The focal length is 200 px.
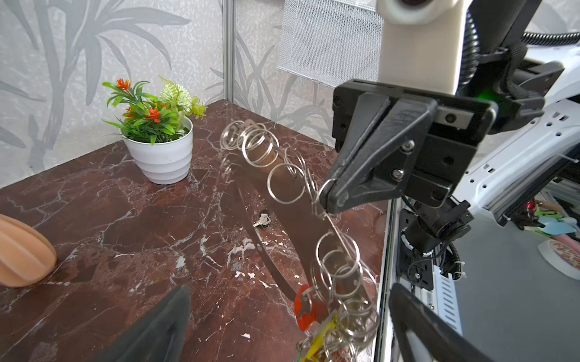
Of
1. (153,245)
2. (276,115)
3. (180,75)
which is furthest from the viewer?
(276,115)

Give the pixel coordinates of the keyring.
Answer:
(297, 225)

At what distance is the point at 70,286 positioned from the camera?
0.297m

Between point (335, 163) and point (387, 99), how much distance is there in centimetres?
5.9

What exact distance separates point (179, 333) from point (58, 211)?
0.472 m

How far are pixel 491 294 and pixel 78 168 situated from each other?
926 mm

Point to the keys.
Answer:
[309, 312]

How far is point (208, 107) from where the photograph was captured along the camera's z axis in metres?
0.764

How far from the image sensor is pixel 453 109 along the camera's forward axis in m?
0.129

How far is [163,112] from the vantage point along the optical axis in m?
0.375

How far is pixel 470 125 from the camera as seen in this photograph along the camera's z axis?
0.126 meters

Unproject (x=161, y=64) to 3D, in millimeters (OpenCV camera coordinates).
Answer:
(-372, -315, 592)

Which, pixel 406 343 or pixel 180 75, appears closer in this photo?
pixel 406 343

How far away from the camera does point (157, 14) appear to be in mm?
532

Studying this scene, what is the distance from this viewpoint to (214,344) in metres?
0.283

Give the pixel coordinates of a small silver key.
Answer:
(263, 220)

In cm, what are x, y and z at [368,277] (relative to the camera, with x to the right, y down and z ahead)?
(15.8, 18.0, 40.1)

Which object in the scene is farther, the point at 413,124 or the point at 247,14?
the point at 247,14

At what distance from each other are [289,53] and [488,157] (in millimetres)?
583

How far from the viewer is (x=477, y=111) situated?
0.123 m
